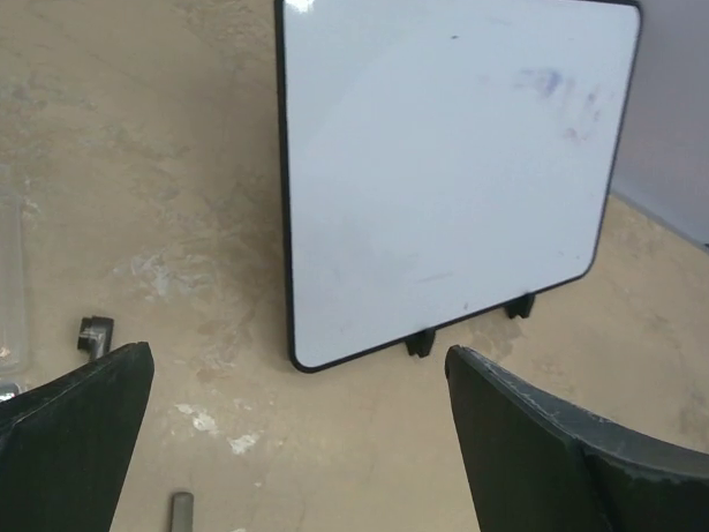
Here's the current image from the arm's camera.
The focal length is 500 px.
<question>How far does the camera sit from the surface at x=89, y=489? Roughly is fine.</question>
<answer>Roughly 10 centimetres from the viewpoint.</answer>
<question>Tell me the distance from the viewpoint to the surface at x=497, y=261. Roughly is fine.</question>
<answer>Close to 51 centimetres.</answer>
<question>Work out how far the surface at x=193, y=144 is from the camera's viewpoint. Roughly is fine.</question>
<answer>Maybe 44 centimetres.</answer>
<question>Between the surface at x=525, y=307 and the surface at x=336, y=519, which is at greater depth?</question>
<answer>That would be the surface at x=525, y=307.</answer>
